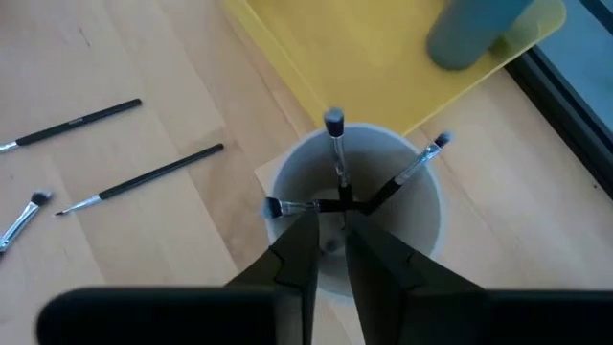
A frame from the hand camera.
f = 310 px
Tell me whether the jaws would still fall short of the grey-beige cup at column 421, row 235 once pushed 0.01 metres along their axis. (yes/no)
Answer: yes
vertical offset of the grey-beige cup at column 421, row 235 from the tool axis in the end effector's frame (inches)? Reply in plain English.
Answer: For the arm to point straight at the grey-beige cup at column 421, row 235, its up/down shift in the end effector's frame is 1.0 inches down.
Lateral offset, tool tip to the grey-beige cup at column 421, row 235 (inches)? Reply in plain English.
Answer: Seen from the wrist camera, the grey-beige cup at column 421, row 235 is offset from the fingertips by 1.8 inches right.
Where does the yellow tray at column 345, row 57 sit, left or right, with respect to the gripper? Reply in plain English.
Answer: The yellow tray at column 345, row 57 is positioned to the gripper's right.
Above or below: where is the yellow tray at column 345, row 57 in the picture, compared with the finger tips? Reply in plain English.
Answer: The yellow tray at column 345, row 57 appears above the finger tips in the picture.
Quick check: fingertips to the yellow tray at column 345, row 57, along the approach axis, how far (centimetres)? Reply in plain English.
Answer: Along the tool axis, the yellow tray at column 345, row 57 sits beyond the tool tip by 20.2 centimetres.
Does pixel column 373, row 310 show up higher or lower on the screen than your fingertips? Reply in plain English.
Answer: In the picture, pixel column 373, row 310 appears lower than the fingertips.
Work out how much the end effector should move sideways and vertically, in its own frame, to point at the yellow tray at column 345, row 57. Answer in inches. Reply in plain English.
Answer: The in-plane displacement from the gripper axis to the yellow tray at column 345, row 57 amounts to 1.0 inches right and 2.0 inches up.
